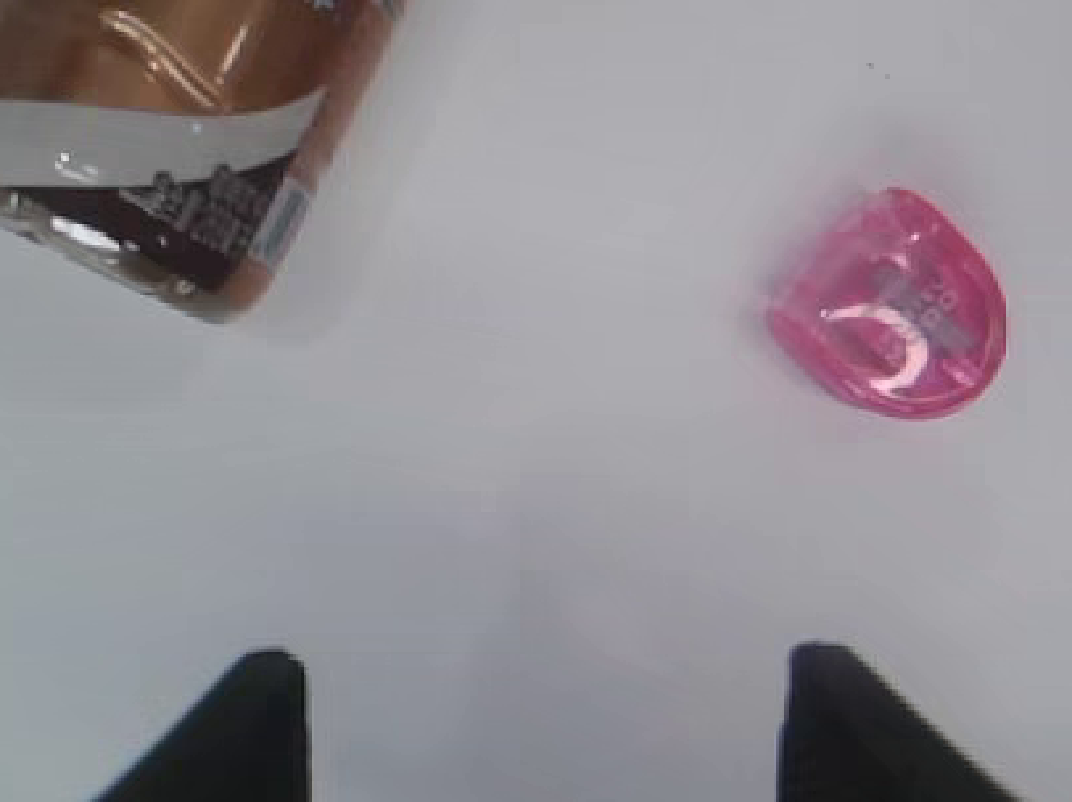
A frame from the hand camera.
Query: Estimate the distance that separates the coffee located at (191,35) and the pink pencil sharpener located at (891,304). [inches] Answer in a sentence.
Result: The vector from the coffee to the pink pencil sharpener has a length of 5.3 in.
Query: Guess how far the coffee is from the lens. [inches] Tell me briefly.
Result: The depth of the coffee is 7.2 in.
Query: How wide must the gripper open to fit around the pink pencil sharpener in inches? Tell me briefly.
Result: The width of the pink pencil sharpener is 1.5 in.
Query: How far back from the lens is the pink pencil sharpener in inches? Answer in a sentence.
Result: The z-distance from the camera to the pink pencil sharpener is 9.6 in.
